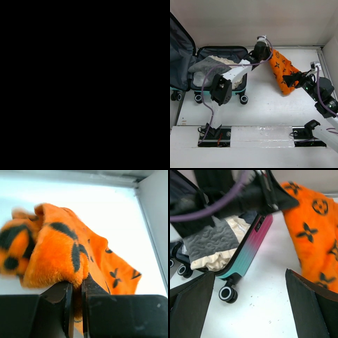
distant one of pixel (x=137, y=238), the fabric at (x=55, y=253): Pixel (x=137, y=238)
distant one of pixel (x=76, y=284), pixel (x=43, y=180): Pixel (x=43, y=180)
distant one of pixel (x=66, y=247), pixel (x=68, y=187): Pixel (x=68, y=187)
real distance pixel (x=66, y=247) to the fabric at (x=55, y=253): 1 cm
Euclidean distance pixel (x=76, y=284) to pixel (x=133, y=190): 57 cm
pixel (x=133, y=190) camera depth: 55 cm
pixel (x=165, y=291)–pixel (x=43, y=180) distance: 57 cm
